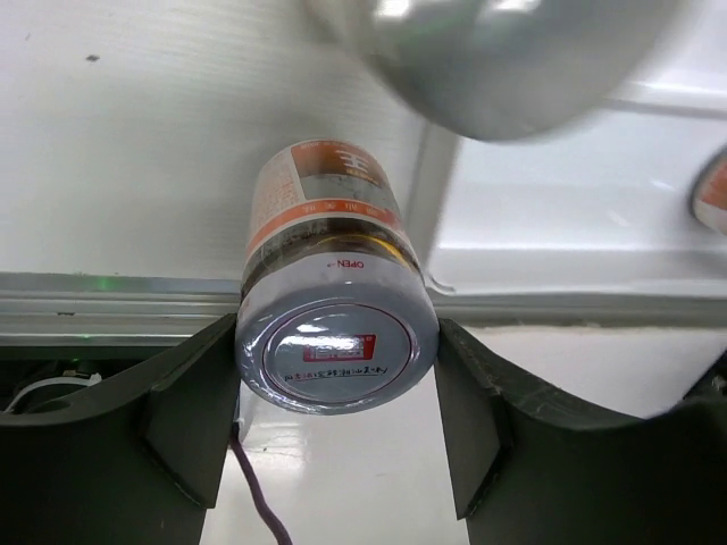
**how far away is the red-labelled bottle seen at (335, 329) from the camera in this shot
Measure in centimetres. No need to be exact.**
12

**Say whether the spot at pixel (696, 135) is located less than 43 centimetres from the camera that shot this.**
Yes.

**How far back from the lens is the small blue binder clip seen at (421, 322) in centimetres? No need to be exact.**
Not in view.

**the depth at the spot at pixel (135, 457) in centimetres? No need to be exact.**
8

